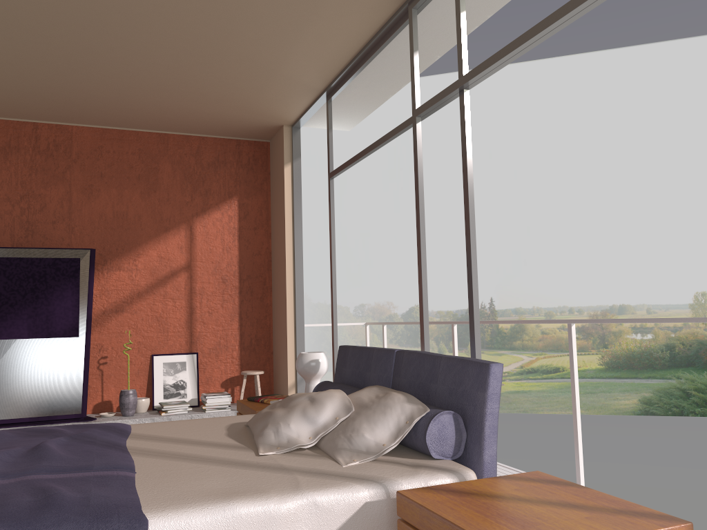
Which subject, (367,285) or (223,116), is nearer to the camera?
(223,116)

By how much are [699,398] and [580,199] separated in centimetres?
759

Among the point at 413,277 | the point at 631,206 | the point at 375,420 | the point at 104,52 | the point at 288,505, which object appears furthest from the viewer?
the point at 413,277

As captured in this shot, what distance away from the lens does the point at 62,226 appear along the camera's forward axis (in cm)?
604

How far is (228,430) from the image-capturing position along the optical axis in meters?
3.15

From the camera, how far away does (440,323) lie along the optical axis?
5.06 meters

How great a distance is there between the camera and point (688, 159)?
2055cm

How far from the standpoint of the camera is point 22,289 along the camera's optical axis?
548 cm

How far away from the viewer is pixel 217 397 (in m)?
5.94

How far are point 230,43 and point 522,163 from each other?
19162mm

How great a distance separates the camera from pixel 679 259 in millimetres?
20390

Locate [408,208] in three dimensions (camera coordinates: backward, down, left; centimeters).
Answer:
(-2337, -215, -210)

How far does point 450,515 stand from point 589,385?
21.0 metres

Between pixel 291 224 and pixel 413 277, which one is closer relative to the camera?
pixel 291 224

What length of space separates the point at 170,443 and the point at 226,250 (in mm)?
3932

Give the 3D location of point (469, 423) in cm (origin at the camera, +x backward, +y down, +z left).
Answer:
(-241, 62, -46)

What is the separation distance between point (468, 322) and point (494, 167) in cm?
1878

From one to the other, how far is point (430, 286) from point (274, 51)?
18.7 metres

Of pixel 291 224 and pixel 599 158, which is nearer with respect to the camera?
pixel 291 224

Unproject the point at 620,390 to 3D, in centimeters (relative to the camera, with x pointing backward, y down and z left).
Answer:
(-2063, 425, -899)

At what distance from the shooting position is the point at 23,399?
535 centimetres

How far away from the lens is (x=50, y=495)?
6.10 feet

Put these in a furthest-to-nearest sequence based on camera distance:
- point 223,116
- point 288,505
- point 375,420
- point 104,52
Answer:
point 223,116
point 104,52
point 375,420
point 288,505
